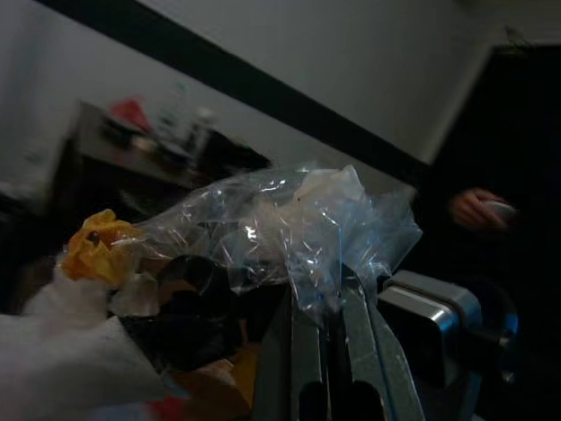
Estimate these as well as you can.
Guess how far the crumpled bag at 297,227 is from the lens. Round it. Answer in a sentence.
The crumpled bag at 297,227 has a depth from the camera of 11cm.
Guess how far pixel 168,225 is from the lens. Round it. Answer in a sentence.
Pixel 168,225 has a depth from the camera of 15cm.
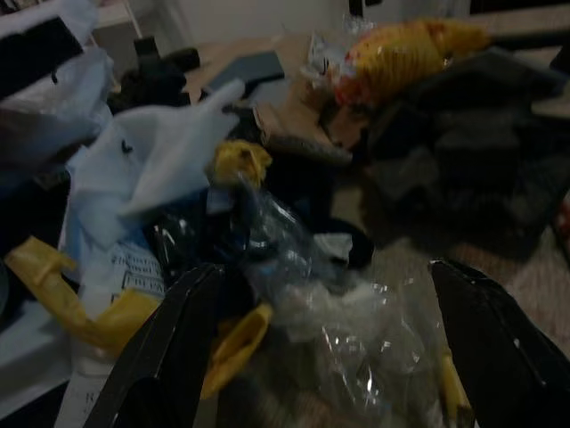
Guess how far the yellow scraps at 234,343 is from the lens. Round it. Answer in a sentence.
The yellow scraps at 234,343 has a depth from the camera of 14cm.
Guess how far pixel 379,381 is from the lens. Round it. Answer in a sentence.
Pixel 379,381 has a depth from the camera of 14cm.
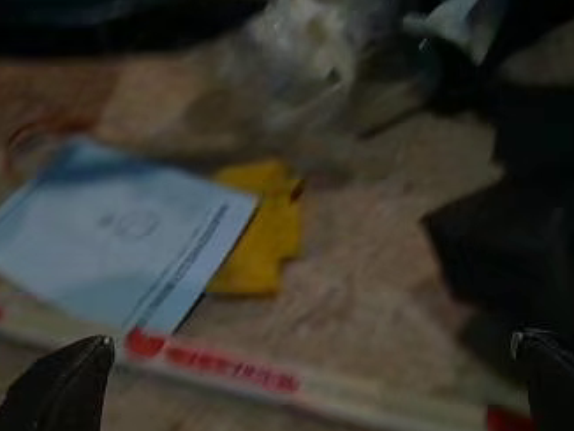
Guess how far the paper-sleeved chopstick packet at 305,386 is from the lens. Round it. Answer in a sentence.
The paper-sleeved chopstick packet at 305,386 has a depth from the camera of 17cm.
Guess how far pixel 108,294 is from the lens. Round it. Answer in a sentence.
Pixel 108,294 has a depth from the camera of 20cm.
